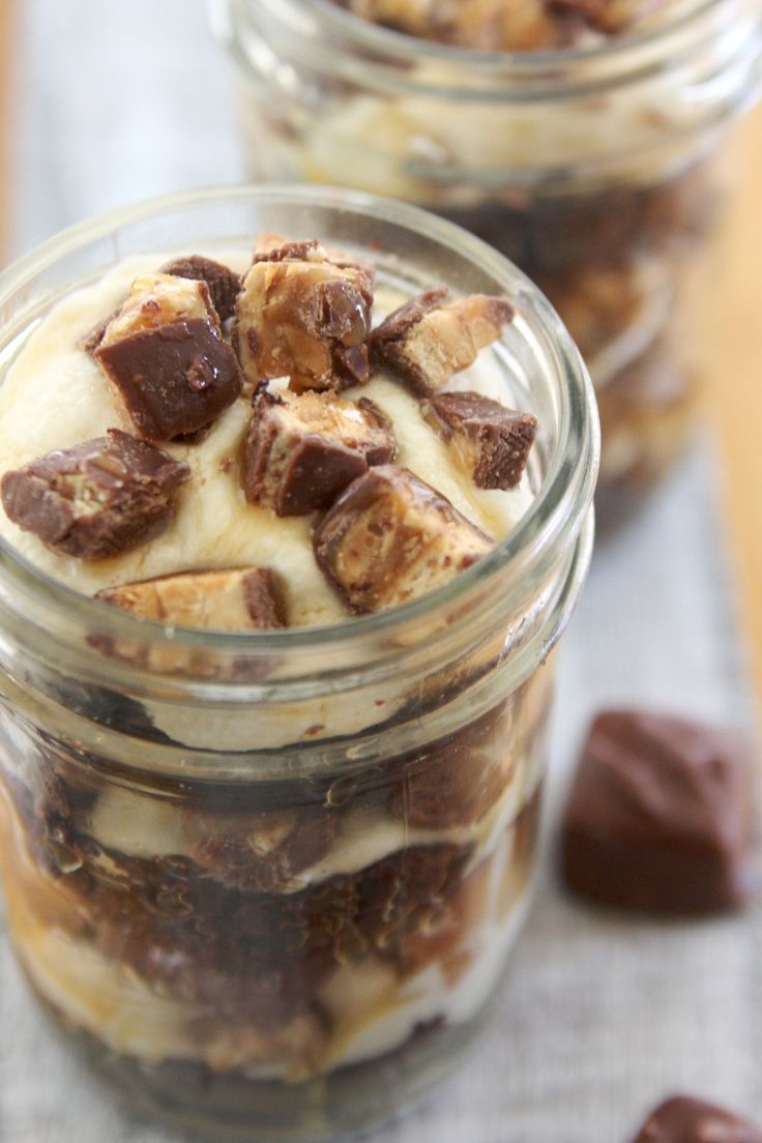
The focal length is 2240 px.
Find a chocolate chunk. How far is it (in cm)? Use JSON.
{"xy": [205, 601], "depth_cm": 25.7}
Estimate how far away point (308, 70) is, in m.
0.364
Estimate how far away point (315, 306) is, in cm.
27.1
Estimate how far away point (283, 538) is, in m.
0.265
